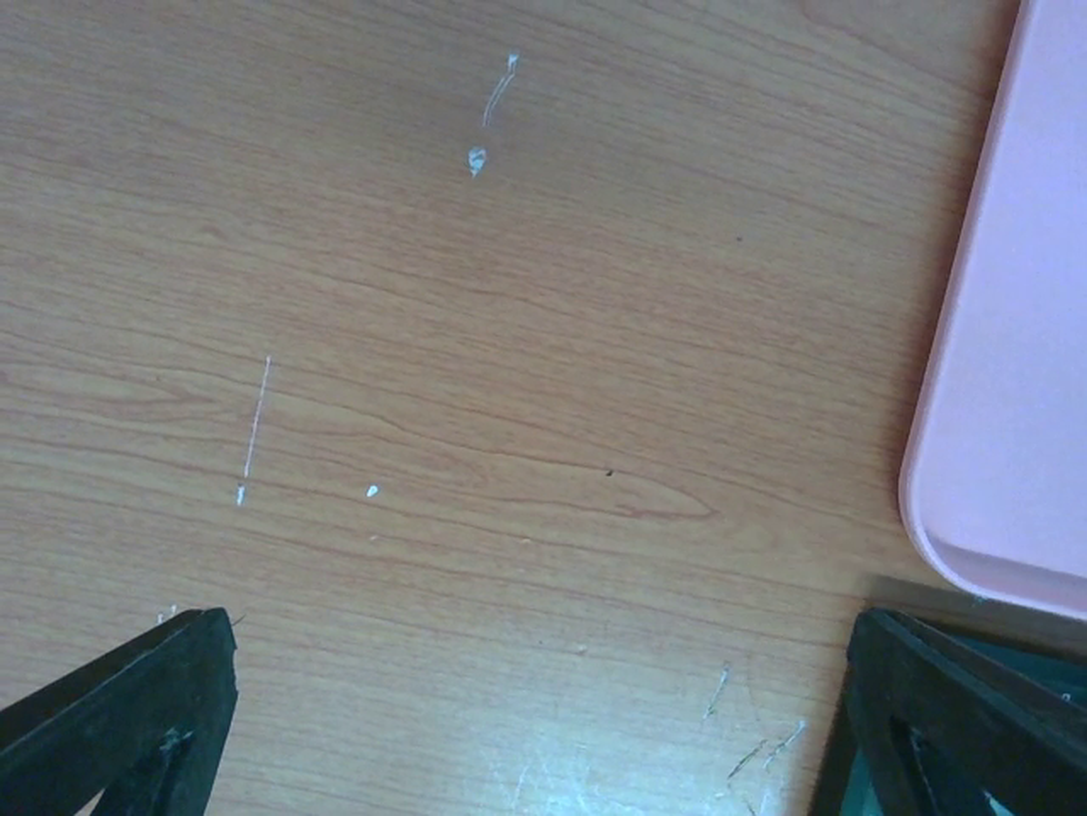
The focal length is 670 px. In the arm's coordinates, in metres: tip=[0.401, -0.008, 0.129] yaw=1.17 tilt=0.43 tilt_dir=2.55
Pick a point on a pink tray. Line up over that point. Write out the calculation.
Pink tray: at (994, 471)
Spot straight below the gripper: (511, 517)
Error right in the image ≈ 0.160 m
Error up in the image ≈ 0.012 m
Image right, in the arm's axes = (cos(yaw), sin(yaw)) = (cos(1.17), sin(1.17)) = (0.390, 0.921)
Image up, in the arm's axes = (-sin(yaw), cos(yaw)) = (-0.921, 0.390)
Move = error right × image right + error up × image up = 0.160 × (0.390, 0.921) + 0.012 × (-0.921, 0.390) = (0.051, 0.152) m
Target = tip + move = (0.401, -0.008) + (0.051, 0.152) = (0.452, 0.144) m
Distance to move = √(0.051² + 0.152²) = 0.160 m
Already lined up (within 0.02 m)? 0.160 ≥ 0.02, so no
